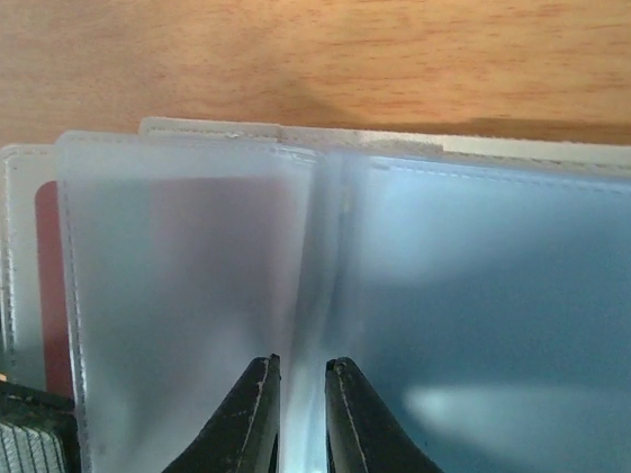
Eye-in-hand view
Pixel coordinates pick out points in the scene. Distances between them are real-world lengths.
As the crow flies, the spot at pixel (593, 359) to the spot at pixel (353, 160) is 5 centimeters.
In this image, the depth of the spot at pixel (353, 160) is roughly 9 centimeters.
From the viewpoint of this photo, the spot at pixel (433, 61) is 9 centimeters away.
From the viewpoint of this photo, the spot at pixel (231, 326) is 11 centimeters away.
The spot at pixel (616, 398) and the spot at pixel (433, 61) are 6 centimeters apart.
Between the spot at pixel (616, 398) and the spot at pixel (313, 304), the nearer to the camera turns out to be the spot at pixel (616, 398).
